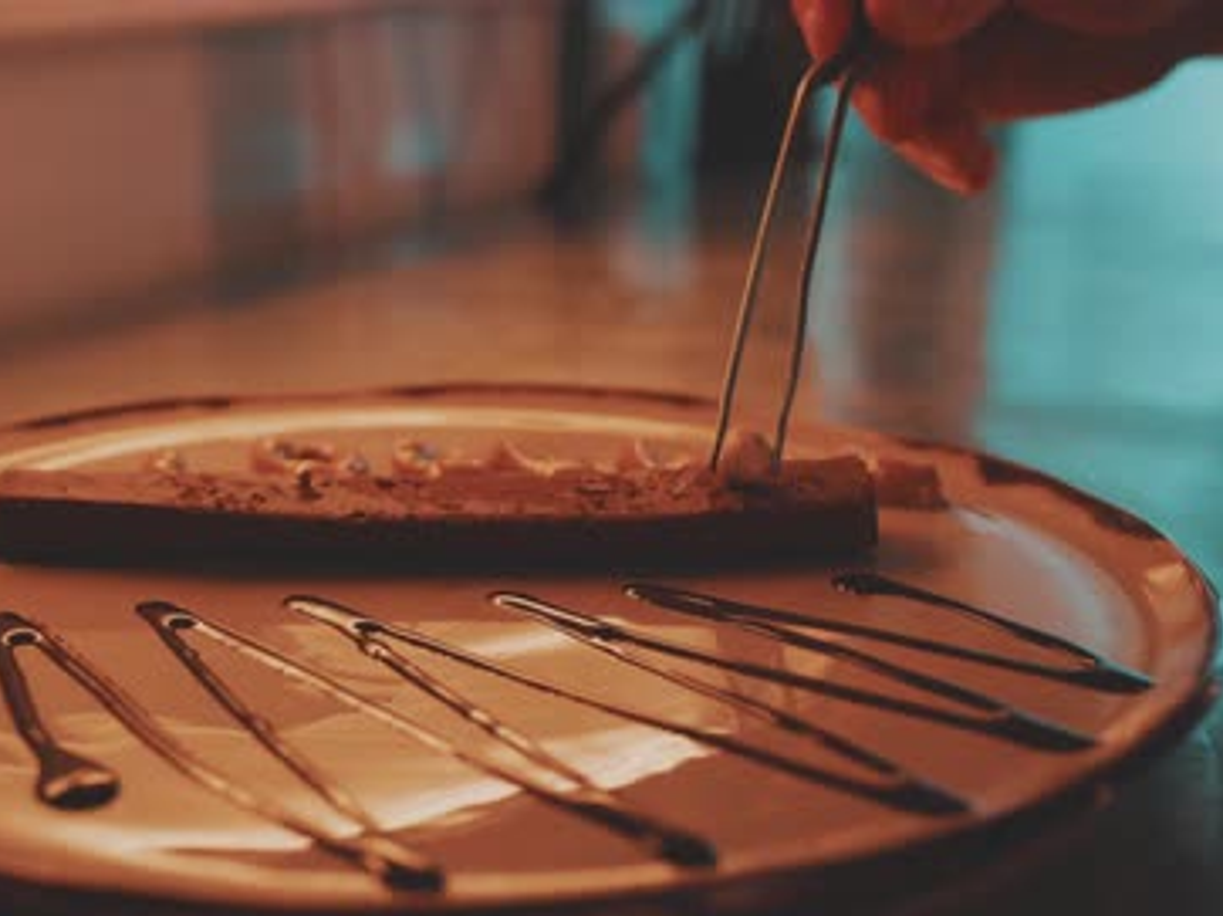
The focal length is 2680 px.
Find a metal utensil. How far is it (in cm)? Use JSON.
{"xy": [812, 234], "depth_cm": 48.9}
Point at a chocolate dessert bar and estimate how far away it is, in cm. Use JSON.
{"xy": [427, 512], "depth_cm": 50.4}
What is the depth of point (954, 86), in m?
0.560
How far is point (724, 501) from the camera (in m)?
0.508
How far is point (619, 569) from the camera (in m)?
0.503
